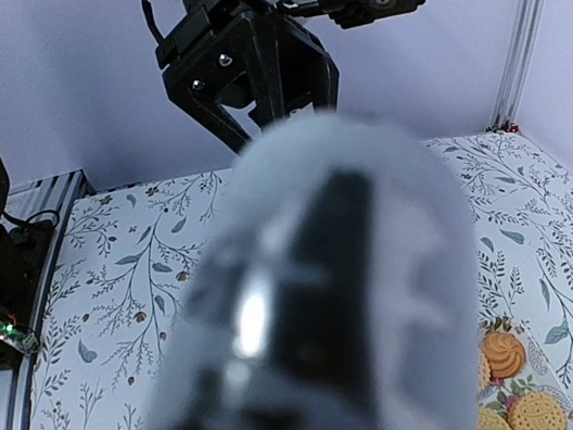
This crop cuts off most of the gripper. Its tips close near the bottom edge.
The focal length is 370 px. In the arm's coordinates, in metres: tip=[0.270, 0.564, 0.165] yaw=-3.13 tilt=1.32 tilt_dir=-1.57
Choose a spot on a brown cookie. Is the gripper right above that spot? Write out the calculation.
Brown cookie: at (505, 353)
Where the gripper would land: below the picture
Offset right in the picture ≈ 0.138 m
Offset up in the picture ≈ 0.091 m
Picture right, in the arm's axes = (cos(yaw), sin(yaw)) = (cos(-3.13), sin(-3.13)) = (-1.000, -0.012)
Picture up, in the arm's axes = (-sin(yaw), cos(yaw)) = (0.012, -1.000)
Move = offset right × picture right + offset up × picture up = 0.138 × (-1.000, -0.012) + 0.091 × (0.012, -1.000) = (-0.137, -0.093) m
New position = tip + move = (0.270, 0.564) + (-0.137, -0.093) = (0.133, 0.471) m
Length of the move = √((-0.137)² + (-0.093)²) = 0.166 m
Lined up (within 0.02 m)? 0.166 ≥ 0.02, so no
